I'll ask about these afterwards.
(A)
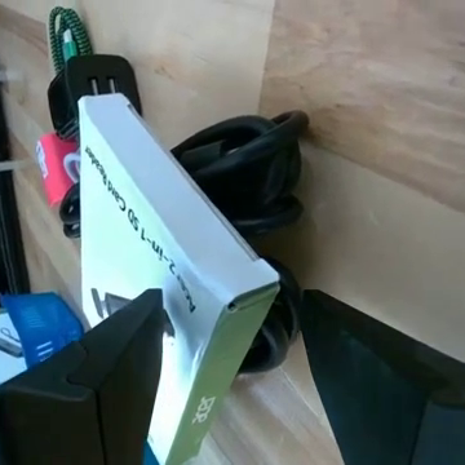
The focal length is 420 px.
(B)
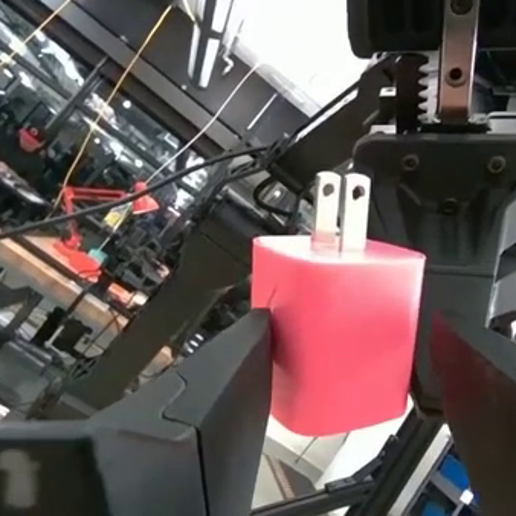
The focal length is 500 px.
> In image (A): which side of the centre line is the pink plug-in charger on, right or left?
Left.
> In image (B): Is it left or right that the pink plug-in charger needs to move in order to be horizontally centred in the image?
Left.
